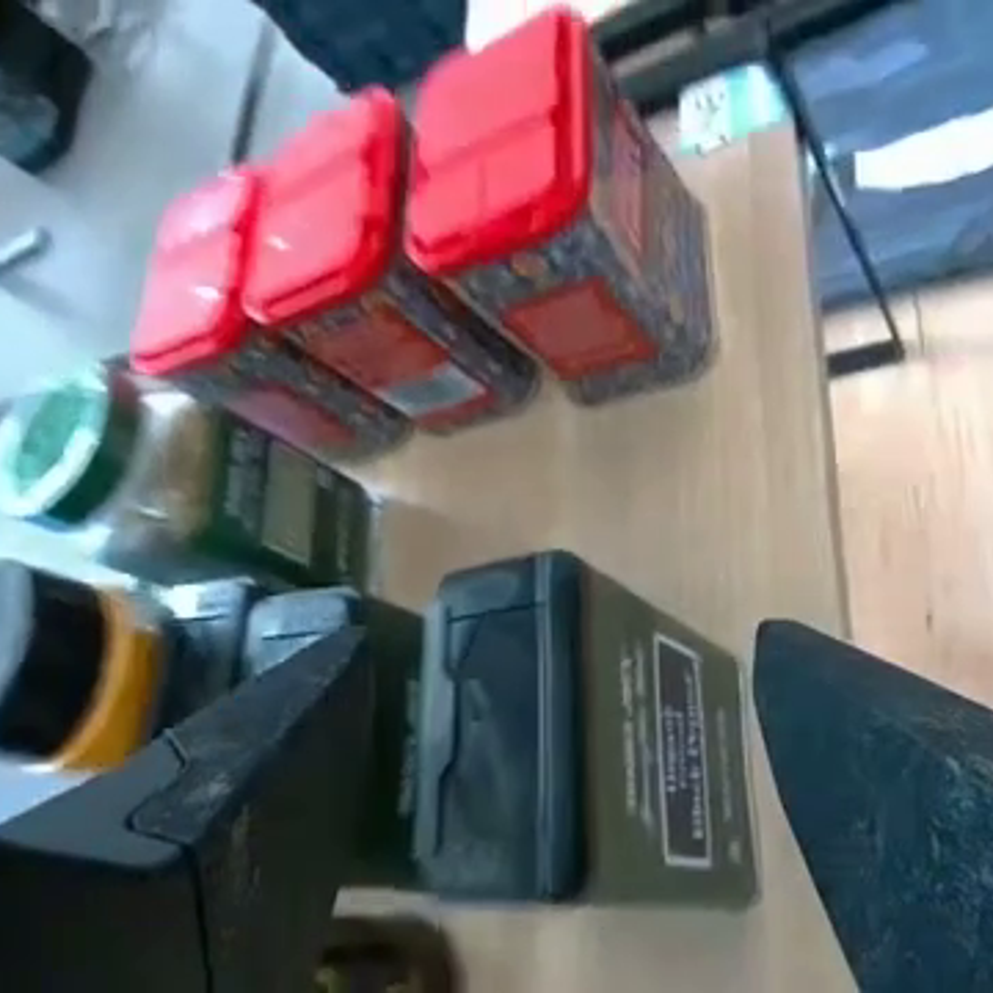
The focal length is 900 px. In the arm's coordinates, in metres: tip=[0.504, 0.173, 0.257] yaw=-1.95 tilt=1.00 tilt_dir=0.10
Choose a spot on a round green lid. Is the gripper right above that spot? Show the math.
Round green lid: at (70, 428)
Where the gripper would land: (980, 862)
Error right in the image ≈ -0.139 m
Error up in the image ≈ 0.086 m
Image right, in the arm's axes = (cos(yaw), sin(yaw)) = (cos(-1.95), sin(-1.95)) = (-0.370, -0.929)
Image up, in the arm's axes = (-sin(yaw), cos(yaw)) = (0.929, -0.370)
Move = error right * image right + error up * image up = -0.139 * (-0.370, -0.929) + 0.086 * (0.929, -0.370) = (0.131, 0.097) m
Target = tip + move = (0.504, 0.173) + (0.131, 0.097) = (0.635, 0.270) m
Distance to move = sqrt(0.131^2 + 0.097^2) = 0.163 m
Lined up (within 0.02 m)? 0.163 >= 0.02, so no
